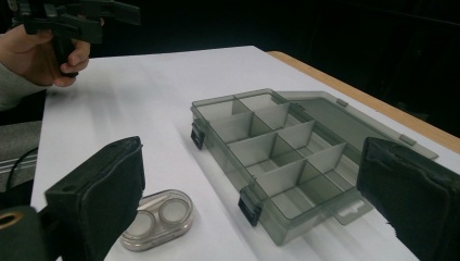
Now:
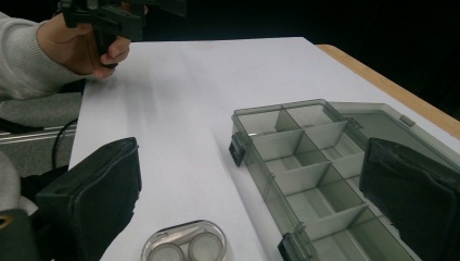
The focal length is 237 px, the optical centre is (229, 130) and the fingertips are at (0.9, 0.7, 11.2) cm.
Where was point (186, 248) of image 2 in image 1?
[157, 213]
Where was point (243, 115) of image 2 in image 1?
[201, 106]
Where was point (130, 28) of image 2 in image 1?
[90, 32]
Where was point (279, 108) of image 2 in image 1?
[232, 98]
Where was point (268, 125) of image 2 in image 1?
[224, 114]
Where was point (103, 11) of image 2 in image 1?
[62, 18]
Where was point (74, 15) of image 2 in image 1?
[34, 23]
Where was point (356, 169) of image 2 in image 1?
[301, 140]
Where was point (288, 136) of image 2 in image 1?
[240, 118]
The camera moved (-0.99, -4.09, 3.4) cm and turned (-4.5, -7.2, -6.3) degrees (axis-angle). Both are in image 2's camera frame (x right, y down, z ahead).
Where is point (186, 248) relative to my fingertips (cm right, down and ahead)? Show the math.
Same point in image 1: (157, 213)
Lens distortion: small
Without the rotation = (157, 213) rotated by (4.5, 7.2, 6.3) degrees = (183, 184)
Disparity in y = 184 - 248 = -64 px
Pixels from centre = 184 - 130 = 54 px
Depth = (focal length · move down - pixels from centre · move ahead) / disparity = (237 · (-4.09) - 54 · 3.4) / (-64) = (-969.33 - 183.6) / (-64) = -1152.93 / (-64) = 18.0 cm
Right of the camera = (x - centre x) · depth / focal length = (186 - 229) · 18.0 / 237 = -3.3 cm
Down from the camera = (y - centre y) · depth / focal length = (248 - 130) · 18.0 / 237 = 9.0 cm
Offset = (right, down, depth) - fingertips = (-3.3, 9.0, 18.0) - (0.9, 0.7, 11.2) = (-4.2, 8.3, 6.8) cm
Would closing now pinch that exact spot? no
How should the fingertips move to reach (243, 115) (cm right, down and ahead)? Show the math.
Same point in image 1: (201, 106)
Lens distortion: small
Without the rotation = (201, 106) rotated by (4.5, 7.2, 6.3) degrees = (235, 86)
Disparity in y = 86 - 115 = -29 px
Pixels from centre = 86 - 130 = -44 px
Depth = (focal length · move down - pixels from centre · move ahead) / disparity = (237 · (-4.09) - (-44) · 3.4) / (-29) = (-969.33 - (-149.6)) / (-29) = -819.73 / (-29) = 28.3 cm
Right of the camera = (x - centre x) · depth / focal length = (243 - 229) · 28.3 / 237 = 1.7 cm
Down from the camera = (y - centre y) · depth / focal length = (115 - 130) · 28.3 / 237 = -1.8 cm
Offset = (right, down, depth) - fingertips = (1.7, -1.8, 28.3) - (0.9, 0.7, 11.2) = (0.8, -2.5, 17.1) cm
Would closing now pinch that exact spot? no
